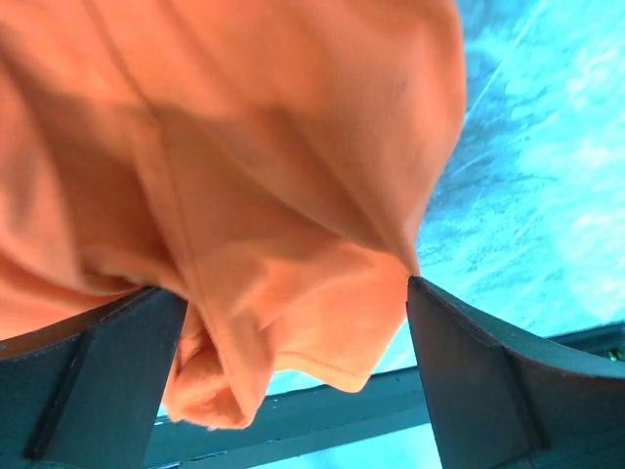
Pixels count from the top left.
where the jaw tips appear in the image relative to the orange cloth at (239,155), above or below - below
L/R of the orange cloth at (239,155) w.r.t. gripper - left
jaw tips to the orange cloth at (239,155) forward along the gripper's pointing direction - 15 millimeters
